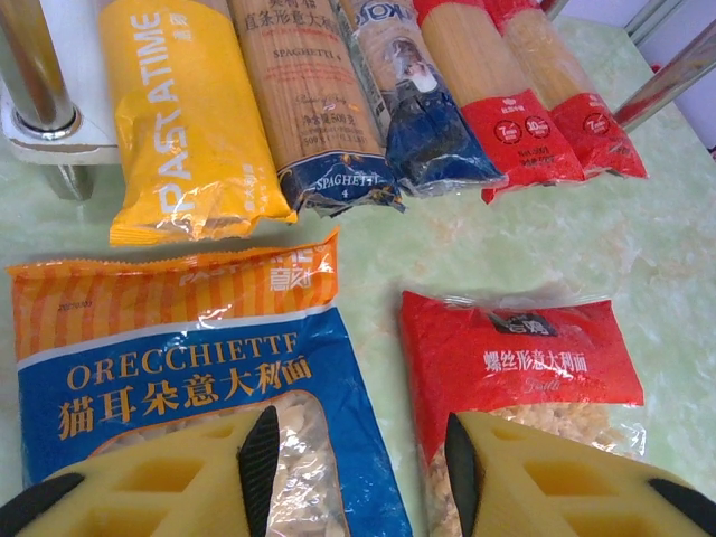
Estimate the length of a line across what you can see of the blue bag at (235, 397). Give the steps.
True size ≈ 17.2 cm
Opposite edges: (21, 421), (362, 384)
Apparent size = √((362 − 21)² + (421 − 384)²) = 343 px
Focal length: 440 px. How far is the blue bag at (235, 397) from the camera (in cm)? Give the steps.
Distance = focal length × true size ÷ apparent size = 440 × 17.2 ÷ 343 = 22.1 cm
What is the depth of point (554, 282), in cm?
40.6
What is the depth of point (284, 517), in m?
0.22
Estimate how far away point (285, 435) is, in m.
0.23
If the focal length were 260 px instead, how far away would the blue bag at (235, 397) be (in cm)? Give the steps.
Distance = focal length × true size ÷ apparent size = 260 × 17.2 ÷ 343 = 13.0 cm
